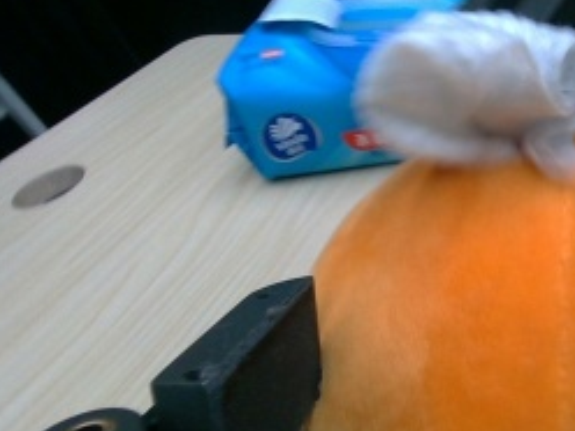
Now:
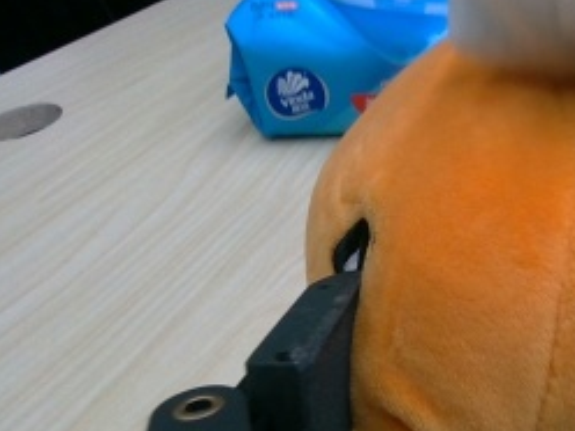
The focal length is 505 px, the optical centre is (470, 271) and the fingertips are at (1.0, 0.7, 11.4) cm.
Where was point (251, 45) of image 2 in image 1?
[242, 96]
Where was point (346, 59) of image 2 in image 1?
[332, 99]
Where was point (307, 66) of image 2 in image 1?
[296, 110]
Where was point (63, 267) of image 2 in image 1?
[89, 328]
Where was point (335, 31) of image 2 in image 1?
[318, 73]
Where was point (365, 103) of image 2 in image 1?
[355, 139]
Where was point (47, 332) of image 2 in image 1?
[76, 395]
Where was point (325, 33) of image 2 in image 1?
[309, 77]
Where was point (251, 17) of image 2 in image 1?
[240, 69]
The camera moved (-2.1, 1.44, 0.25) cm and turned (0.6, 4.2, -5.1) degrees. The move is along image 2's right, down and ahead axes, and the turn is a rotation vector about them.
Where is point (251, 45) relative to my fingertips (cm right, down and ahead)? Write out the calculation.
Same point in image 1: (242, 96)
Lens distortion: small
With the camera's turn undone = (242, 96) rotated by (-0.6, -4.2, 5.1) degrees = (214, 74)
Disparity in x = 214 - 251 = -37 px
Pixels from centre = 214 - 470 = -256 px
Depth = (focal length · move right - pixels from centre · move ahead) / disparity = (505 · (-2.1) - (-256) · 0.25) / (-37) = (-1060.5 - (-64)) / (-37) = -996.5 / (-37) = 26.9 cm
Right of the camera ≈ -11.8 cm
Down from the camera ≈ -12.2 cm
Offset = (right, down, depth) - fingertips = (-11.8, -12.2, 26.9) - (1.0, 0.7, 11.4) = (-12.8, -12.9, 15.5) cm
Is that point where the fingertips would close? no
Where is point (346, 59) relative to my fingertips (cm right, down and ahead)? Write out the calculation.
Same point in image 1: (332, 99)
Lens distortion: small
With the camera's turn undone = (332, 99) rotated by (-0.6, -4.2, 5.1) degrees = (308, 88)
Disparity in x = 308 - 346 = -38 px
Pixels from centre = 308 - 470 = -162 px
Depth = (focal length · move right - pixels from centre · move ahead) / disparity = (505 · (-2.1) - (-162) · 0.25) / (-38) = (-1060.5 - (-40.5)) / (-38) = -1020 / (-38) = 26.8 cm
Right of the camera ≈ -6.6 cm
Down from the camera ≈ -11.4 cm
Offset = (right, down, depth) - fingertips = (-6.6, -11.4, 26.8) - (1.0, 0.7, 11.4) = (-7.6, -12.1, 15.4) cm
Is that point where the fingertips would close? no
